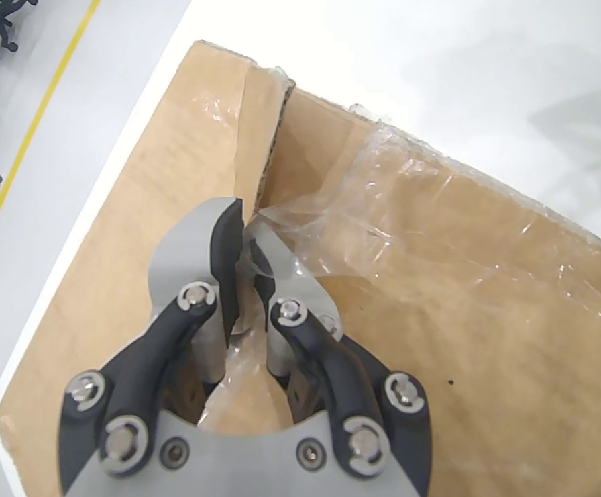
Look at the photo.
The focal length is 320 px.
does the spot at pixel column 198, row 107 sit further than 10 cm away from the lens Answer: yes
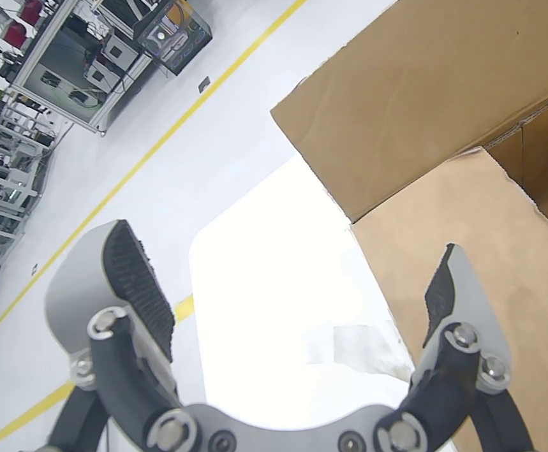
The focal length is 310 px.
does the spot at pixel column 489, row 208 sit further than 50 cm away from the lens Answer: no
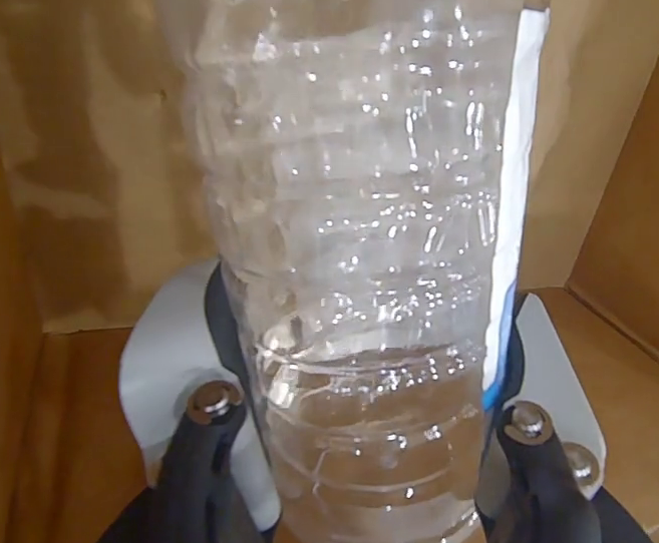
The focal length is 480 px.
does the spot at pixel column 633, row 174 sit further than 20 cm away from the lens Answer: yes
